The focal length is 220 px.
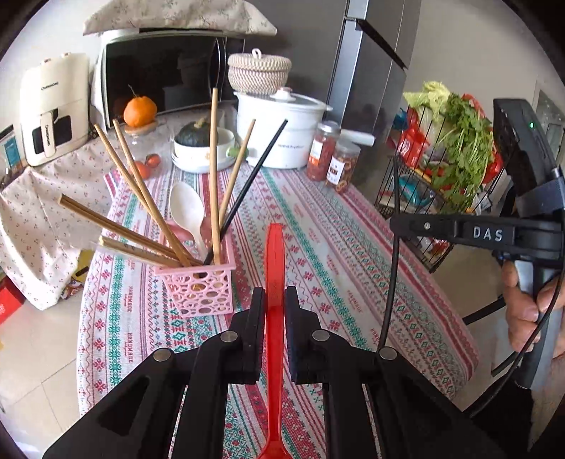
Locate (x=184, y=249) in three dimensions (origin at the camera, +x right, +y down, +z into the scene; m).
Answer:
(-0.110, 0.022, 0.227)

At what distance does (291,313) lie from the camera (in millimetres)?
90

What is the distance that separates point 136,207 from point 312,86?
0.691m

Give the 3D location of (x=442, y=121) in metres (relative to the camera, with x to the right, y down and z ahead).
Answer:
(0.375, -0.256, 0.362)

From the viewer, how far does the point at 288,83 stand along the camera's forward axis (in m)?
0.717

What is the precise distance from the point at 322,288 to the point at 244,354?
0.836ft

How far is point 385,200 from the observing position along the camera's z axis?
644mm

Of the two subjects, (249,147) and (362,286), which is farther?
(249,147)

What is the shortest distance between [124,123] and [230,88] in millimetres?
372

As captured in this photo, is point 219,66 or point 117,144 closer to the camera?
point 117,144

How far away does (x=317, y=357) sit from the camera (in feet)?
0.225

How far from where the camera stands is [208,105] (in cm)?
64.1

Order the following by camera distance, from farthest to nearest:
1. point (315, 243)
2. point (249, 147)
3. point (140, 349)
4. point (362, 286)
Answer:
point (249, 147), point (315, 243), point (362, 286), point (140, 349)

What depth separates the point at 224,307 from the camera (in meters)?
0.252

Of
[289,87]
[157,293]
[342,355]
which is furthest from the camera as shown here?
[289,87]

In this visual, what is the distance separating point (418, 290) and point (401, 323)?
0.281 ft

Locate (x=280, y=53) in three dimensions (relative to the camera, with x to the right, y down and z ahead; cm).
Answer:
(-0.3, -70.0, 66.1)

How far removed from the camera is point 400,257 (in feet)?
1.236

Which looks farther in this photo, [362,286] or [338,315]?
[362,286]

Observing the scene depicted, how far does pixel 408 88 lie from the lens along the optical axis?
7.031ft

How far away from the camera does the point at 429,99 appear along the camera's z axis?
0.353m

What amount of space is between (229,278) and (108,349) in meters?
0.195
